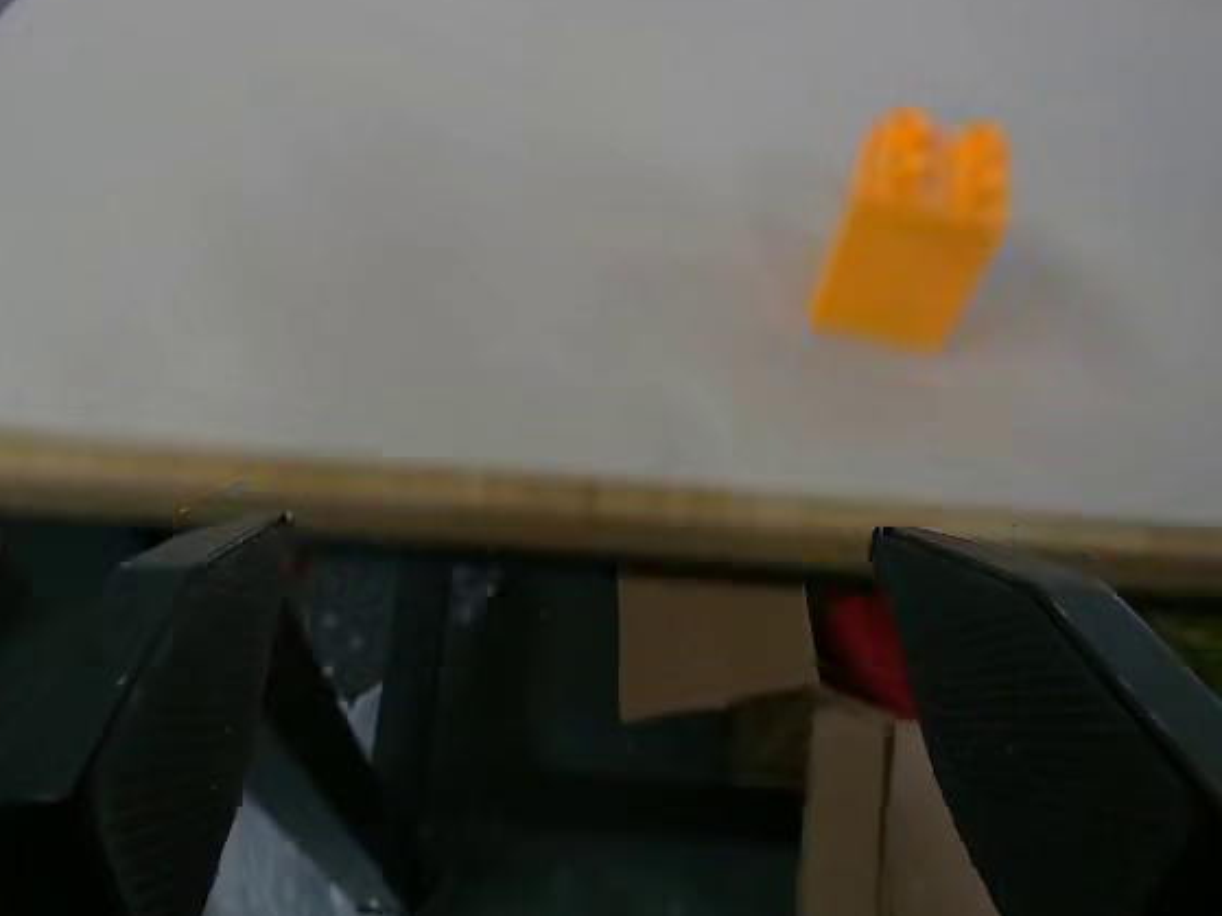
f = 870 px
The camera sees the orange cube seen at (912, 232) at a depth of 7.2 inches.
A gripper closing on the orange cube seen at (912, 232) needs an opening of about 1.3 inches.
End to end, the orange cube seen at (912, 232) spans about 1.9 inches.
